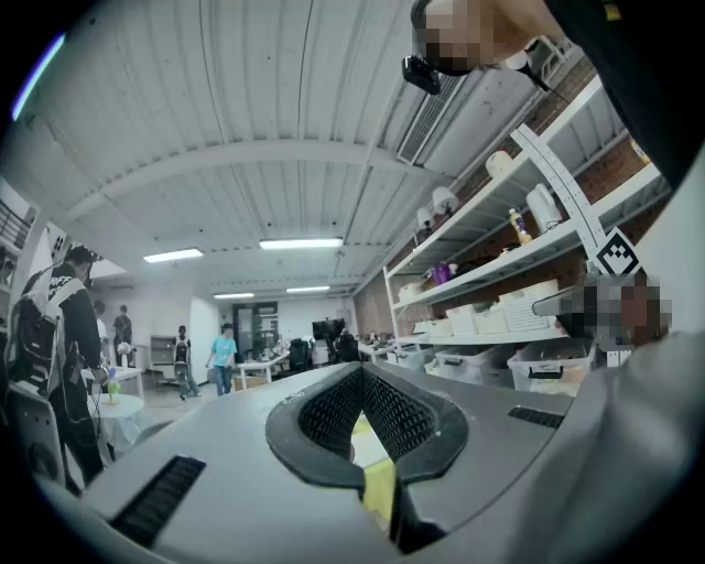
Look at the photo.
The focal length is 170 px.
farther one between the spot at x=336, y=280 and the spot at x=286, y=232: The spot at x=336, y=280
distance camera to the spot at x=342, y=191: 2.0 m
range to the spot at x=380, y=316: 4.0 m
farther from viewpoint the spot at x=320, y=274 vs the spot at x=362, y=228: The spot at x=320, y=274
est. distance the spot at x=286, y=232 to the spot at x=380, y=316: 2.8 m
the spot at x=246, y=218 depth: 2.1 m
